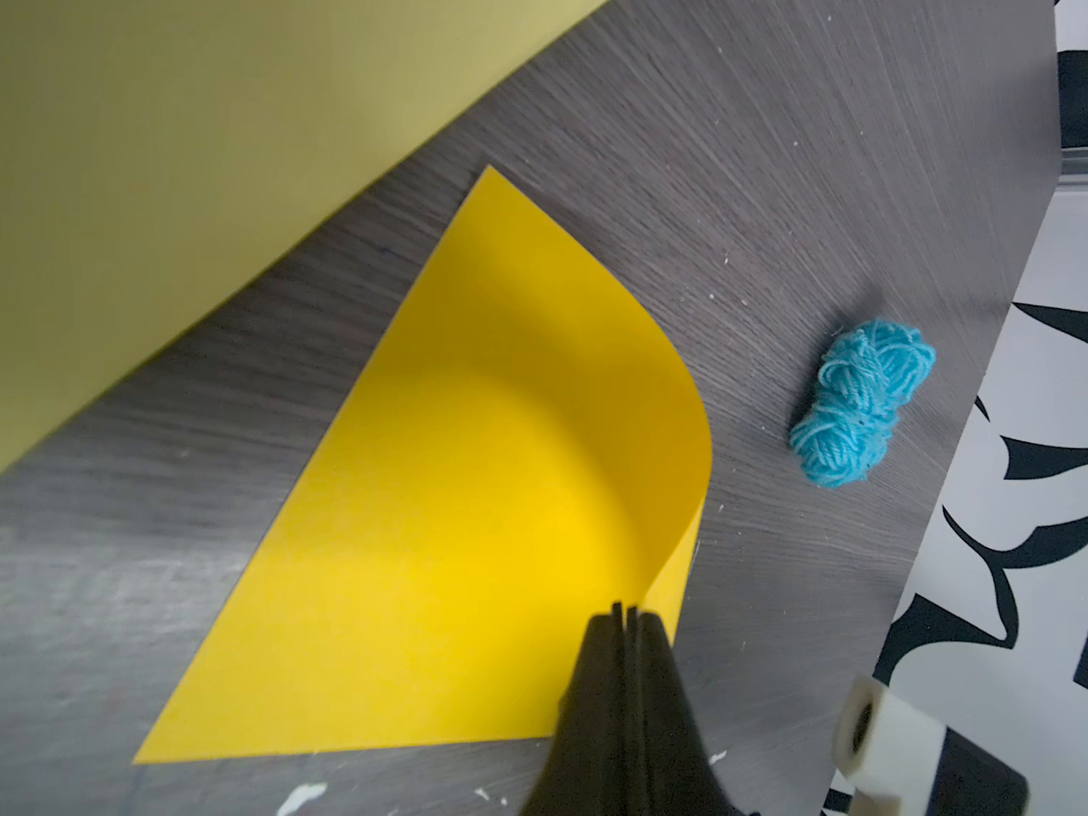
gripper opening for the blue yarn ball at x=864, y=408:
4.8 cm
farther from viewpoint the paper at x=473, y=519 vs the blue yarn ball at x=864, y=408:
The blue yarn ball
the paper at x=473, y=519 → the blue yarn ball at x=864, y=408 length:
18.7 cm
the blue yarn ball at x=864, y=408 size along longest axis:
9.1 cm
